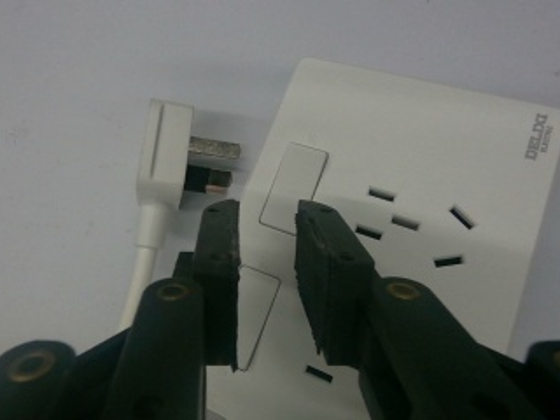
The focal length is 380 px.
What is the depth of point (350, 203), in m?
0.116
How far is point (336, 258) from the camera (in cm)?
7.2
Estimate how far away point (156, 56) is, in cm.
17.8
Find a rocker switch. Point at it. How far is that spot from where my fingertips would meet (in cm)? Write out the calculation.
Where the fingertips would meet: pixel (263, 238), depth ≈ 11.2 cm
Rocker switch: pixel (293, 184), depth ≈ 12.2 cm
Forward = object depth − fingertip depth = 12.2 − 11.2 = 1.0 cm
Right of the fingertips ≈ 1.0 cm
Down from the fingertips ≈ -1.7 cm
Distance = √(forward² + right² + down²) = √(1.0² + 1.0² + (-1.7)²) = 2.2 cm
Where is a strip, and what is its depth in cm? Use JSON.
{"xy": [424, 158], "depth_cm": 11.5}
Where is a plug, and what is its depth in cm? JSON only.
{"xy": [165, 161], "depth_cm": 12.7}
